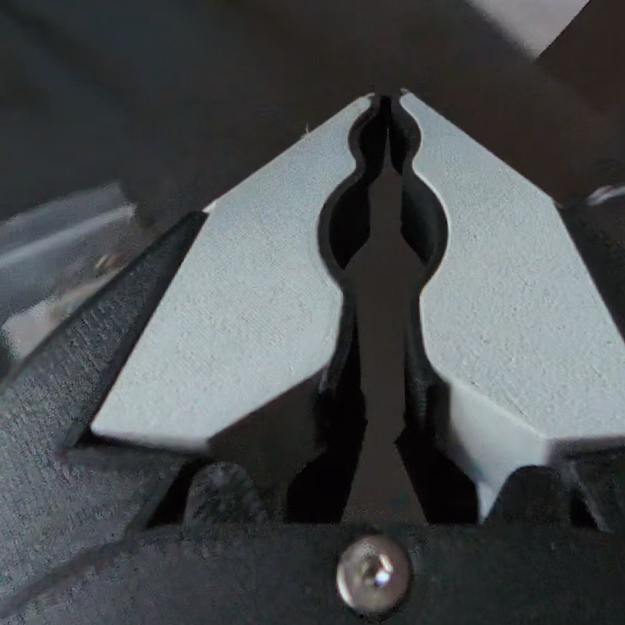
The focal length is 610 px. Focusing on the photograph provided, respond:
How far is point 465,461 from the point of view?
7.8 cm

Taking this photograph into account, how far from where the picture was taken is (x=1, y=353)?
160 millimetres

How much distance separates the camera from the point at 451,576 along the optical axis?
2.22 inches

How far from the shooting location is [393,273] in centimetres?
19.2

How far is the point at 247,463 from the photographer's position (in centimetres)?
7.5

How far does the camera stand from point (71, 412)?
76mm

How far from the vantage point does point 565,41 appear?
0.238 metres

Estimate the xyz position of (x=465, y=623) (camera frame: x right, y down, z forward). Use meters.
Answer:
(0.013, 0.023, 0.054)

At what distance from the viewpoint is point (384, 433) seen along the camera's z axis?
0.596 ft

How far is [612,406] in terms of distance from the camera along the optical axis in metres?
0.068
